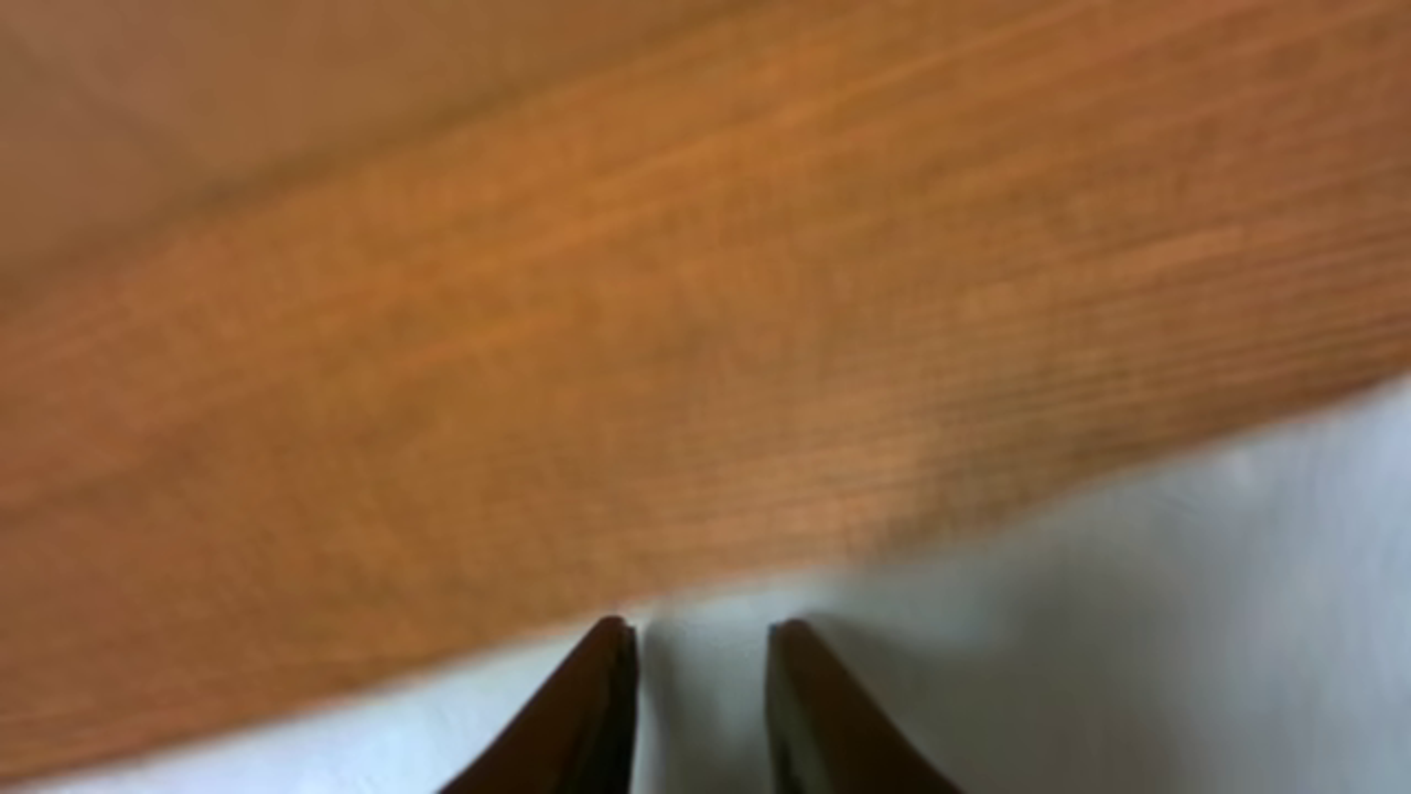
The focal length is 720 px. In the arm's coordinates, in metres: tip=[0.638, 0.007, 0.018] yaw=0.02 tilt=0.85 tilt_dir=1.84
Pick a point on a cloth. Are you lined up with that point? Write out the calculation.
Cloth: at (1154, 649)
Where the gripper would land, going straight down: (730, 661)
Gap right in the picture ~ 0.060 m
Gap up in the picture ~ 0.001 m
Picture right, in the arm's axes = (cos(yaw), sin(yaw)) = (cos(0.02), sin(0.02)) = (1.000, 0.020)
Picture up, in the arm's axes = (-sin(yaw), cos(yaw)) = (-0.020, 1.000)
Move = gap right * picture right + gap up * picture up = 0.060 * (1.000, 0.020) + 0.001 * (-0.020, 1.000) = (0.060, 0.002) m
Target = tip + move = (0.638, 0.007) + (0.060, 0.002) = (0.698, 0.009) m
Length of the move = sqrt(0.060**2 + 0.002**2) = 0.060 m
Lined up (within 0.02 m)? 0.060 >= 0.02, so no
